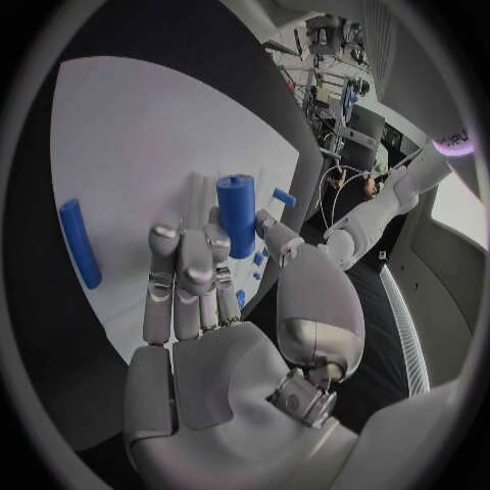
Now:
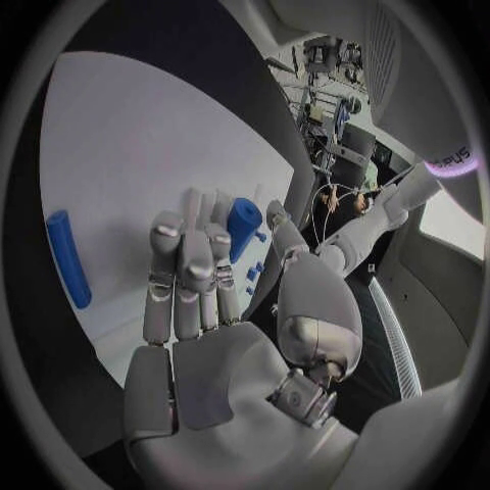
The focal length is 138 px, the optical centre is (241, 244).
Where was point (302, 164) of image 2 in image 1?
[308, 148]
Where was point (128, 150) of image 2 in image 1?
[130, 143]
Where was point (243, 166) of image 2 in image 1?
[245, 151]
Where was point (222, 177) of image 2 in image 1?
[223, 162]
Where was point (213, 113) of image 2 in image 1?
[211, 101]
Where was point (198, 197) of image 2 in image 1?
[200, 182]
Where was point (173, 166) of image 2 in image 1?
[174, 155]
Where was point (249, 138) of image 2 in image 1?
[250, 122]
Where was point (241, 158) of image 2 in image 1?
[242, 143]
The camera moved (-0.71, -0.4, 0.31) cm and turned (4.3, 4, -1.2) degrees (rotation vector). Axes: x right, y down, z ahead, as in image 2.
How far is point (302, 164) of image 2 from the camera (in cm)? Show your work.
In image 1: (308, 148)
Lens distortion: too large to triangulate
Depth by eye: about 36.1 cm
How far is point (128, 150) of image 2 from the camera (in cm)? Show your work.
In image 1: (130, 143)
Lens distortion: too large to triangulate
Depth by eye: about 6.2 cm
